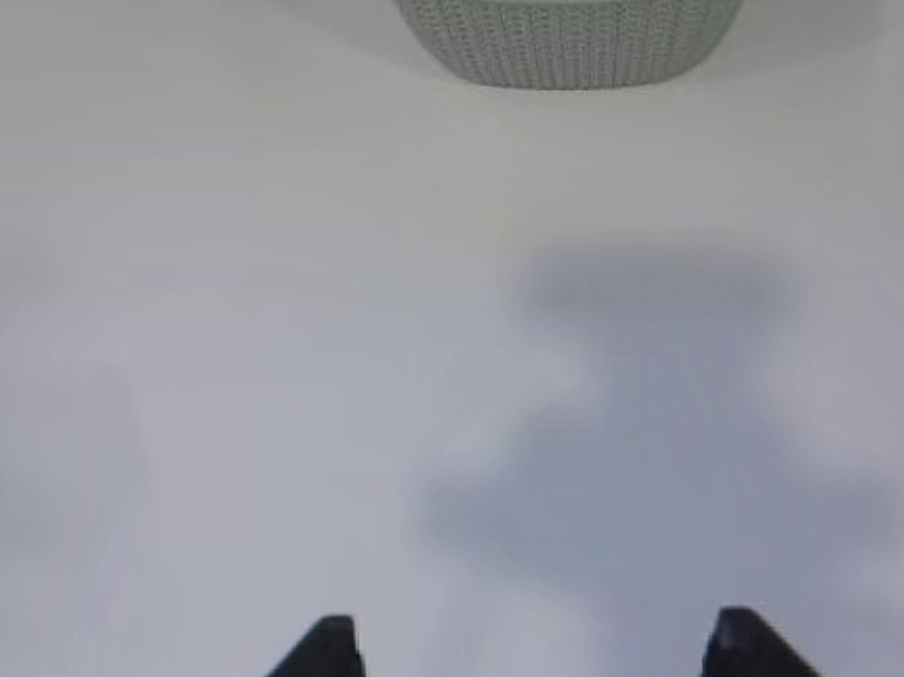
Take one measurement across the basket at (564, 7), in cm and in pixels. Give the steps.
Actual size ≈ 13.0 cm
Edges: (406, 25), (732, 25)
Size in pixels = 732 − 406 = 326 px
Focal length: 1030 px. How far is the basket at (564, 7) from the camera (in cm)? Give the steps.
Depth = focal length × actual size / size in pixels = 1030 × 13.0 / 326 = 41.1 cm
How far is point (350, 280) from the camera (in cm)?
42.9
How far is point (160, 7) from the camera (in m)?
0.47
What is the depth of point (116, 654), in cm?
39.3
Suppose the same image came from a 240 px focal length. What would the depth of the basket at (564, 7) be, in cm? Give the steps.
Depth = focal length × actual size / size in pixels = 240 × 13.0 / 326 = 9.6 cm
